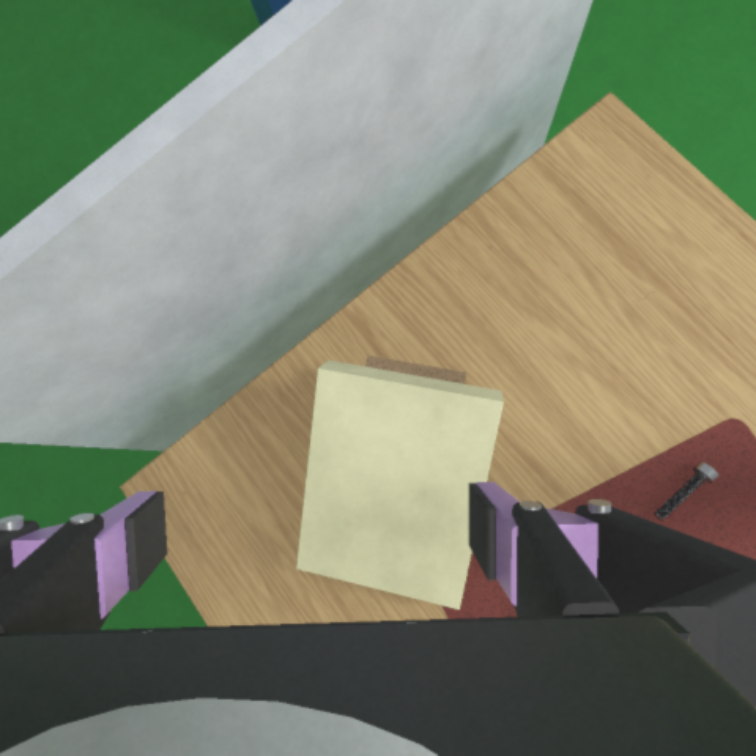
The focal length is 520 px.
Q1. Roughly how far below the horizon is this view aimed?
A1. roughly 79 degrees

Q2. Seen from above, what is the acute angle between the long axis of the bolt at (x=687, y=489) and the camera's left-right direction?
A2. roughly 42 degrees

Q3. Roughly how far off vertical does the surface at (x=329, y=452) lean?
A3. roughly 66 degrees

